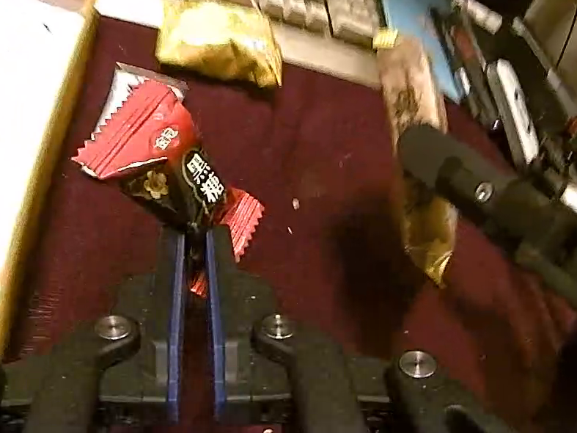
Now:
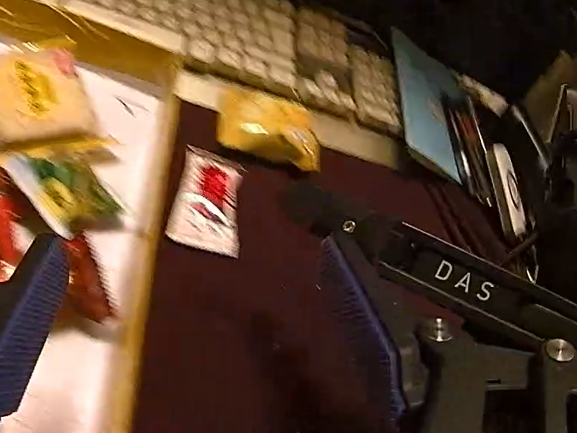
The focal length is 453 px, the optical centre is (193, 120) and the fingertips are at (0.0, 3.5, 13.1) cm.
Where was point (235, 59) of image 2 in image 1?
out of view
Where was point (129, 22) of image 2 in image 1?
out of view
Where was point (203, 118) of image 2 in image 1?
[140, 36]
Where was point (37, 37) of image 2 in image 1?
out of view
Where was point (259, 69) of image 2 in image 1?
out of view
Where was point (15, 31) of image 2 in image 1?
out of view
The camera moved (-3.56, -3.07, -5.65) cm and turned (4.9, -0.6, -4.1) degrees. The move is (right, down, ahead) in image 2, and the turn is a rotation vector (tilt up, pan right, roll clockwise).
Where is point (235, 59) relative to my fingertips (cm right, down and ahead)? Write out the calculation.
Same point in image 1: out of view, so can't triangulate
Estimated depth ≈ 37.6 cm
Right of the camera = (x - centre x) · depth / focal length = (235 - 193) · 37.6 / 453 = 3.5 cm
Down from the camera = (y - centre y) · depth / focal length = (59 - 120) · 37.6 / 453 = -5.1 cm
From the fingertips = (right, down, depth) - fingertips = (3.5, -5.1, 37.6) - (0.0, 3.5, 13.1) = (3.5, -8.6, 24.5) cm
Between the fingers? no
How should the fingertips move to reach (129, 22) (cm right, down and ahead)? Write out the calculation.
Same point in image 1: out of view, so can't triangulate
Estimated depth ≈ 36.0 cm
Right of the camera ≈ -5.2 cm
Down from the camera ≈ -8.0 cm
From the fingertips = (right, down, depth) - fingertips = (-5.2, -8.0, 36.0) - (0.0, 3.5, 13.1) = (-5.2, -11.5, 22.9) cm
Between the fingers? no
